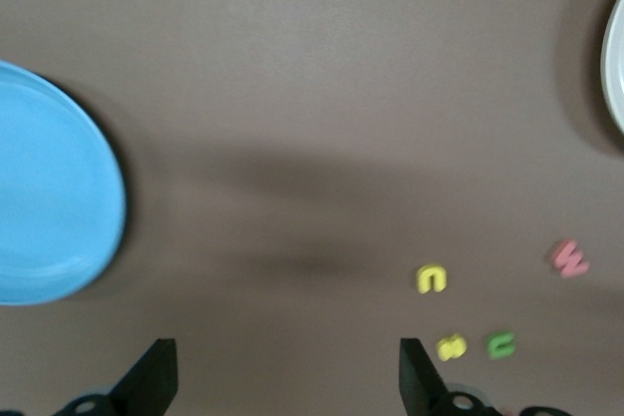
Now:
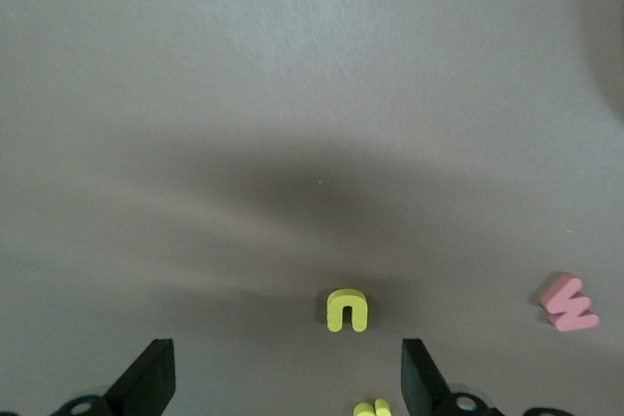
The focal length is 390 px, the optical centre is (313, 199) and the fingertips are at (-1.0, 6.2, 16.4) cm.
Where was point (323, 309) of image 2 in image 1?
[414, 279]
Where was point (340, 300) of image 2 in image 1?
[426, 272]
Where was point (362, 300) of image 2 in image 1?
[440, 270]
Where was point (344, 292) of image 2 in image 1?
[428, 266]
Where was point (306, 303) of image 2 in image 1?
[400, 275]
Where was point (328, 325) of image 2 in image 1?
[418, 289]
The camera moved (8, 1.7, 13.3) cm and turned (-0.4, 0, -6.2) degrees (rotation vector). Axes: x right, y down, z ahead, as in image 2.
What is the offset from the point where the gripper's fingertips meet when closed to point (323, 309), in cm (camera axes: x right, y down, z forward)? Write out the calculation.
Same point in image 1: (414, 279)
Lens distortion: small
Without the rotation = (414, 279) rotated by (0.4, 0, 6.2) degrees = (405, 287)
Disparity in x = 405 - 323 = 82 px
Pixels from centre = 405 - 313 = 92 px
Depth = (focal length · move right - pixels from centre · move ahead) / disparity = (390 · 8 - 92 · 13.3) / 82 = (3120 - 1223.6) / 82 = 1896.4 / 82 = 23.1 cm
Right of the camera = (x - centre x) · depth / focal length = (323 - 313) · 23.1 / 390 = 0.6 cm
Down from the camera = (y - centre y) · depth / focal length = (309 - 199) · 23.1 / 390 = 6.5 cm
From the fingertips = (right, down, depth) - fingertips = (0.6, 6.5, 23.1) - (-1.0, 6.2, 16.4) = (1.6, 0.3, 6.7) cm
Between the fingers? no
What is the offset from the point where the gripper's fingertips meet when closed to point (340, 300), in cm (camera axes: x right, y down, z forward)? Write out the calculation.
Same point in image 1: (426, 272)
Lens distortion: small
Without the rotation = (426, 272) rotated by (0.4, 0, 6.2) degrees = (417, 281)
Disparity in x = 417 - 340 = 77 px
Pixels from centre = 417 - 313 = 104 px
Depth = (focal length · move right - pixels from centre · move ahead) / disparity = (390 · 8 - 104 · 13.3) / 77 = (3120 - 1383.2) / 77 = 1736.8 / 77 = 22.6 cm
Right of the camera = (x - centre x) · depth / focal length = (340 - 313) · 22.6 / 390 = 1.6 cm
Down from the camera = (y - centre y) · depth / focal length = (300 - 199) · 22.6 / 390 = 5.9 cm
From the fingertips = (right, down, depth) - fingertips = (1.6, 5.9, 22.6) - (-1.0, 6.2, 16.4) = (2.6, -0.3, 6.2) cm
Between the fingers? no
